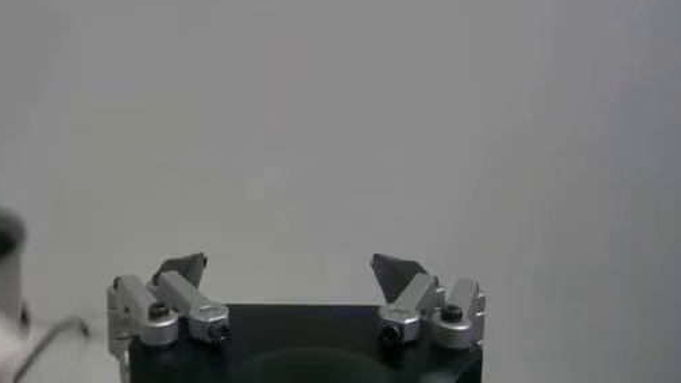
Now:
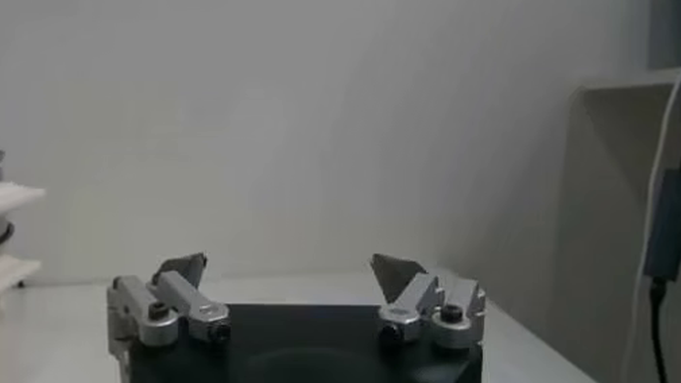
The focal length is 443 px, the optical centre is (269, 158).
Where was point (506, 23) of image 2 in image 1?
out of view
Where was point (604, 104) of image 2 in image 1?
out of view
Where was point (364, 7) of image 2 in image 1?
[595, 72]
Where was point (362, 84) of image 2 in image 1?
[570, 190]
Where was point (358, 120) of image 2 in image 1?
[553, 244]
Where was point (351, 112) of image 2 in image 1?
[543, 230]
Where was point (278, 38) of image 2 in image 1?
[443, 107]
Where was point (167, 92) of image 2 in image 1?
[278, 162]
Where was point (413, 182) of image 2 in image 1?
[638, 356]
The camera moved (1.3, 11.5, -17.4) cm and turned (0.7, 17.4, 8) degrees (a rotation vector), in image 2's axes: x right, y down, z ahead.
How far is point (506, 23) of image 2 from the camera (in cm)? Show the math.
Same point in image 1: out of view, so can't triangulate
Depth by eye ≈ 66.0 cm
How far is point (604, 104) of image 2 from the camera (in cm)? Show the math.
Same point in image 1: out of view, so can't triangulate
Depth by eye ≈ 68.7 cm
